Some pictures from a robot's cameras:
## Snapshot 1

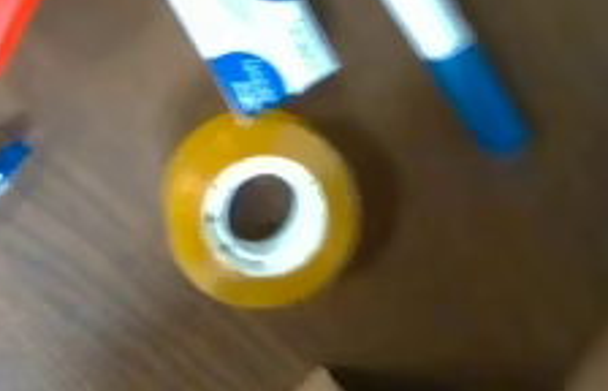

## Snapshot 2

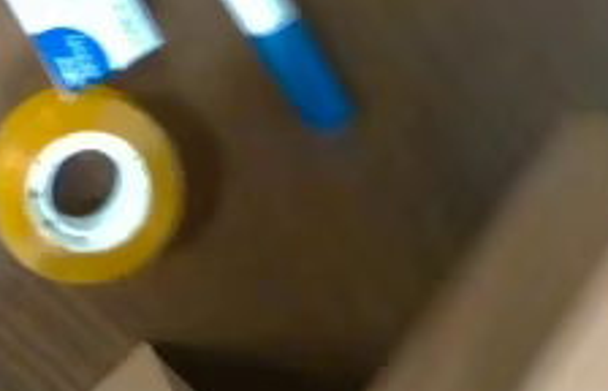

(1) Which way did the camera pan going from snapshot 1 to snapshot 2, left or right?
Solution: Right
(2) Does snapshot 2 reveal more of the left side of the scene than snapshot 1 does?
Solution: No
